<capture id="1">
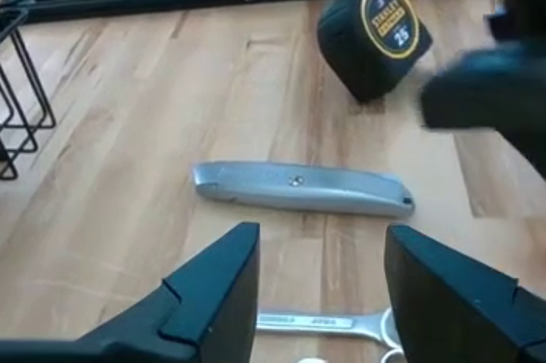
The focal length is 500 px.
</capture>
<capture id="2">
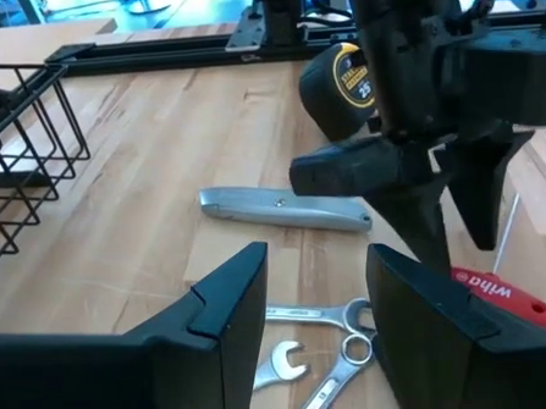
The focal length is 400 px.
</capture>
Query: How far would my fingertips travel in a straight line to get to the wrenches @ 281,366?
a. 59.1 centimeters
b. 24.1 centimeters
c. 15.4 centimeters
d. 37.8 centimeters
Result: c
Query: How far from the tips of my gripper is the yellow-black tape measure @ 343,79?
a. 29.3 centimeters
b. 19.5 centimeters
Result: a
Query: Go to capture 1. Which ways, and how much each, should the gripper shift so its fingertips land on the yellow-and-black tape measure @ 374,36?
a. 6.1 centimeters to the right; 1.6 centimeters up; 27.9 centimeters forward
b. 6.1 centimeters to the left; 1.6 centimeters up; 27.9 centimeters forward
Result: a
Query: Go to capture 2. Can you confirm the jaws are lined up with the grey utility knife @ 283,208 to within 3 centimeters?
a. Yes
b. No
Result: b
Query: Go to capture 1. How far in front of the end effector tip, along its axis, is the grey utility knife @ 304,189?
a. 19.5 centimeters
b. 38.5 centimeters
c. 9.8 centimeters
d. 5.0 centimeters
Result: a
